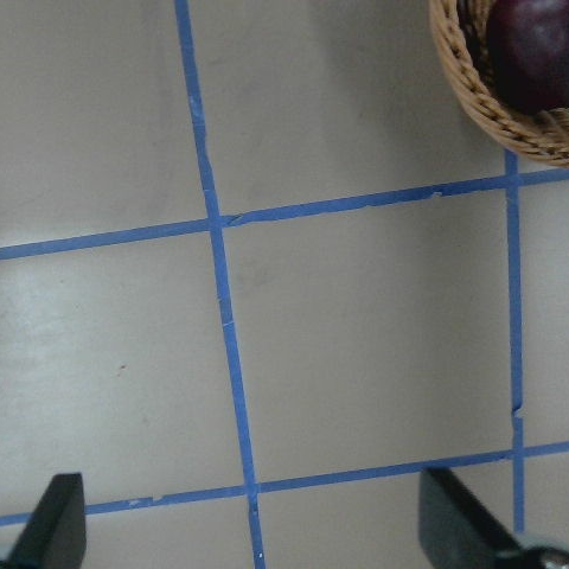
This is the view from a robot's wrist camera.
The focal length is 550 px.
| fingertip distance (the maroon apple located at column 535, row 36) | 355 mm |
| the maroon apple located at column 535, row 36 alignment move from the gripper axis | 200 mm to the right, 196 mm up |
